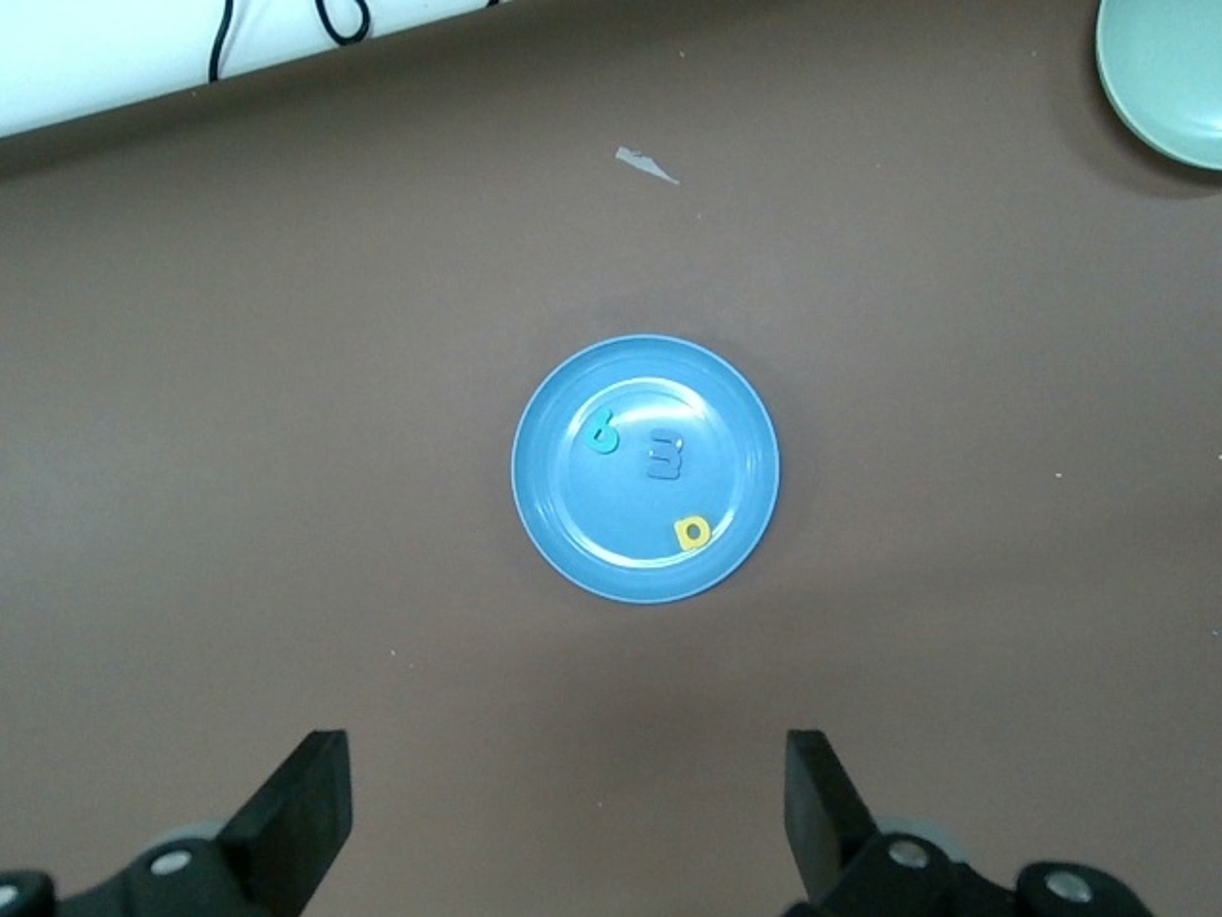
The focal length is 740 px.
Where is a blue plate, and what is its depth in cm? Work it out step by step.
Location: (646, 459)
Opposite edges: (645, 335), (645, 602)
Apparent span = 602 - 335 = 267 px
Real span ≈ 19.8 cm
Depth = focal length * real span / apparent span = 740 * 19.8 / 267 = 54.9 cm
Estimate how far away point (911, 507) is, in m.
0.552
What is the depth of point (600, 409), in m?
0.561
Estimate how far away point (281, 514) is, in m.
0.593
